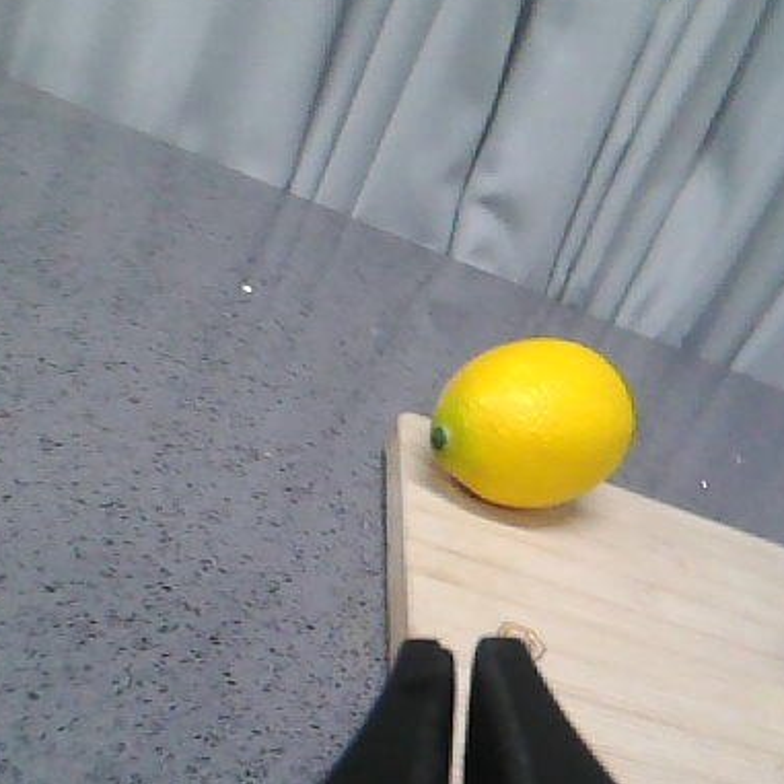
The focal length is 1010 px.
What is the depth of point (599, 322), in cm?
77.2
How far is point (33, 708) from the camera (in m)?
0.243
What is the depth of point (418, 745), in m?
0.086
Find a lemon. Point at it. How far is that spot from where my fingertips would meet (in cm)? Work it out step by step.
Where the fingertips would meet: at (462, 709), depth ≈ 11.6 cm
Lemon: at (531, 431), depth ≈ 36.9 cm
Ahead = object depth - fingertip depth = 36.9 - 11.6 = 25.3 cm
Right of the fingertips ≈ 2.4 cm
Down from the fingertips ≈ -2.9 cm
Straight-line distance = √(ahead² + right² + down²) = √(25.3² + 2.4² + (-2.9)²) = 25.6 cm
